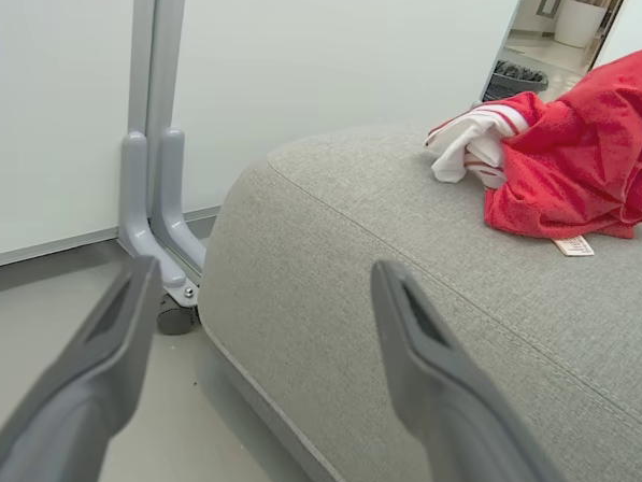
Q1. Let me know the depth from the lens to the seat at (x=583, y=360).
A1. That's 36.4 centimeters.

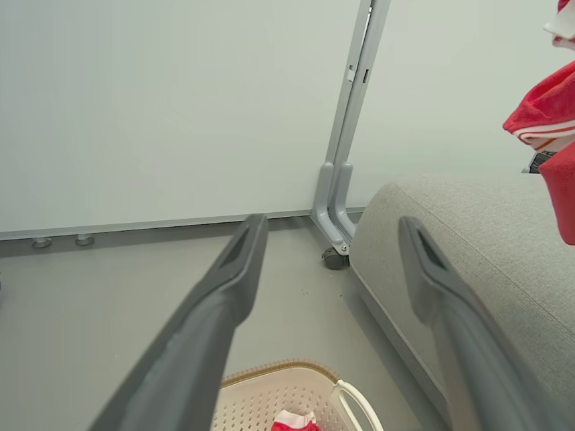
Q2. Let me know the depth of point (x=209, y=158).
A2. That's 79.1 centimeters.

